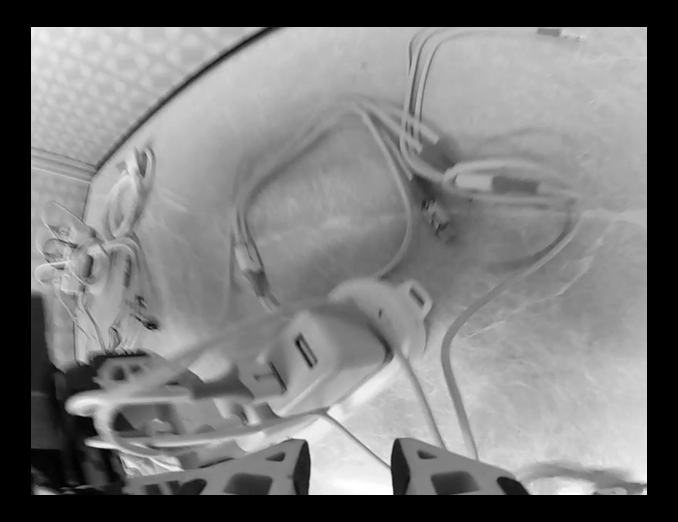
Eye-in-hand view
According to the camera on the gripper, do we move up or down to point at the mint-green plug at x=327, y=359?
up
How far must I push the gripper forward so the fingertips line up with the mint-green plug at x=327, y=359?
around 23 millimeters
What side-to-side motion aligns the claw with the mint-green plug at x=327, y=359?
left by 10 millimeters
